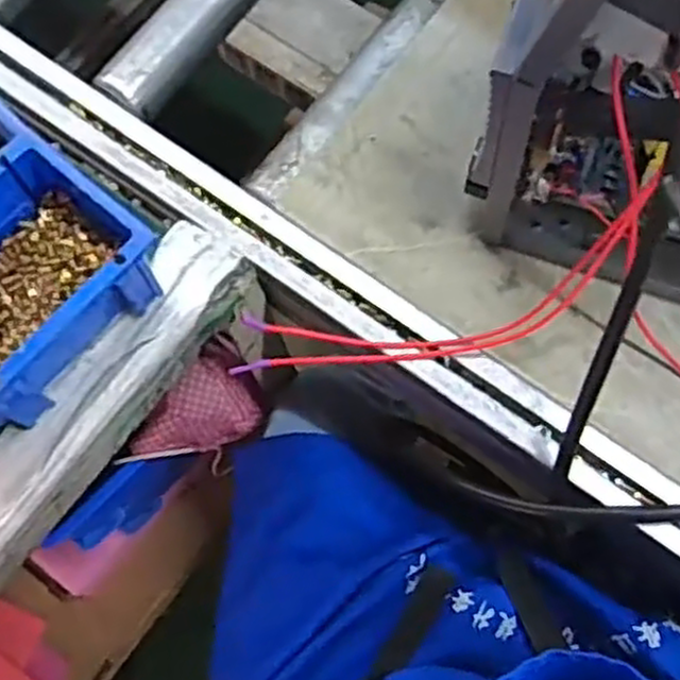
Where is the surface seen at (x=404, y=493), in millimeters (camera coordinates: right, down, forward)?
(53, 126, 661)

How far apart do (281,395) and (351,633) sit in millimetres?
232

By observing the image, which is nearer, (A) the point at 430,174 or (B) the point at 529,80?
(B) the point at 529,80

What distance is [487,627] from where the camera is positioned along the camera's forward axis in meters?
0.603

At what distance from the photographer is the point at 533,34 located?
38.4 cm

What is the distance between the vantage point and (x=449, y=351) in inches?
21.57

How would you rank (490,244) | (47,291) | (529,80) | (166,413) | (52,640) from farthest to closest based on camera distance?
(52,640) > (166,413) > (490,244) > (47,291) > (529,80)

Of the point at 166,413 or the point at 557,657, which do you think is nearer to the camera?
the point at 557,657

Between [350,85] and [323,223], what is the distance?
0.398 feet

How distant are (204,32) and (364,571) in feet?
1.437

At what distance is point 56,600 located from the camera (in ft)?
2.779

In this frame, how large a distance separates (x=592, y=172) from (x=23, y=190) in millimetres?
369

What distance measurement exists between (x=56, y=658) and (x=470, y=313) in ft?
1.918

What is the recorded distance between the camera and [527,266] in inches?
22.19

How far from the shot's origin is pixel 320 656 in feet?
1.879

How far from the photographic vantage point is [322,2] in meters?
0.938

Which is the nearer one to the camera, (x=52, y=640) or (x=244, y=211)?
(x=244, y=211)

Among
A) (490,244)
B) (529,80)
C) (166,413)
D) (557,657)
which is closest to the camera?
(557,657)

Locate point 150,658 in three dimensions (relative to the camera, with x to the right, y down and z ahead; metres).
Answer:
(-0.282, 0.478, 1.222)

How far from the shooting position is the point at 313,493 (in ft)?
2.209

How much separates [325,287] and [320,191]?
7.5 centimetres

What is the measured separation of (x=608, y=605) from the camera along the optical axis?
22.38 inches

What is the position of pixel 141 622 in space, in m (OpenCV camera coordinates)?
(-0.203, 0.292, 0.845)
